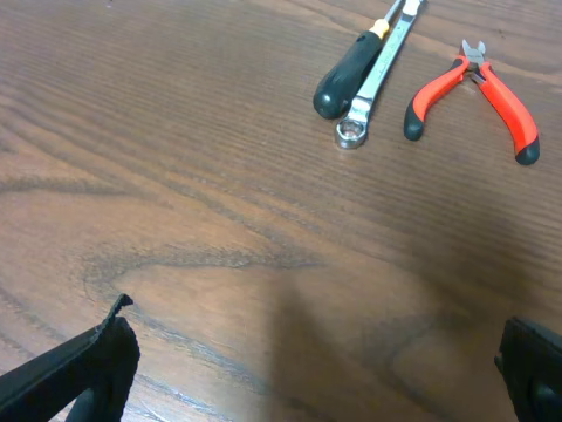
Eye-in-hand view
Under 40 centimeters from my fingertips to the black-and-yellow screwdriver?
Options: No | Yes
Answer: Yes
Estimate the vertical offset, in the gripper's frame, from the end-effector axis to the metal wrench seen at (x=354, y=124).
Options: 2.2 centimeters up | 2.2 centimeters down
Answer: 2.2 centimeters up
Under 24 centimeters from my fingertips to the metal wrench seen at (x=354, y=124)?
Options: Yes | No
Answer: Yes
